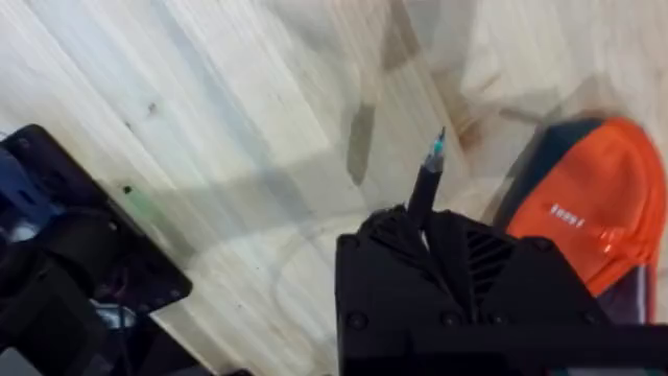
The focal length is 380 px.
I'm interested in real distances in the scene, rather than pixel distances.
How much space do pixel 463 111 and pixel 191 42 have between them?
0.681 feet

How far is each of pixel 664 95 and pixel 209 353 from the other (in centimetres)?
48.9

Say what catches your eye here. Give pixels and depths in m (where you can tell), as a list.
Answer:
- bag (585, 218): 0.250 m
- pen (427, 180)

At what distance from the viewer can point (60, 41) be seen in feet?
0.89

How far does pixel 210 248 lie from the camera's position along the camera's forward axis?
1.184 ft

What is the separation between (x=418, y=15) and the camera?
260mm

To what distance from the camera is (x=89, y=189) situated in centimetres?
32.1

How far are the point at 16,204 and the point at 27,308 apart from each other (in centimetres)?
14.1

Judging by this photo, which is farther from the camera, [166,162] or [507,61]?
[166,162]

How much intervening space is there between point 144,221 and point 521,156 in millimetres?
332

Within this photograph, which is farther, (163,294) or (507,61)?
(163,294)

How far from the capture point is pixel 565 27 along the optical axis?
26.3cm

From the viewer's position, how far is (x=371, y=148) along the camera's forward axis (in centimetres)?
30.9

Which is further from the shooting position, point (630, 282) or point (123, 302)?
point (123, 302)

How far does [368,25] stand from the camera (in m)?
0.26

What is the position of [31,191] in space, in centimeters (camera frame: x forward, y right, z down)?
(31.8, -25.0, 0.0)

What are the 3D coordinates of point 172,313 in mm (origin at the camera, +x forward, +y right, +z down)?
(405, -168, 130)

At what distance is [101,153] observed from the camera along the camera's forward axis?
314 mm
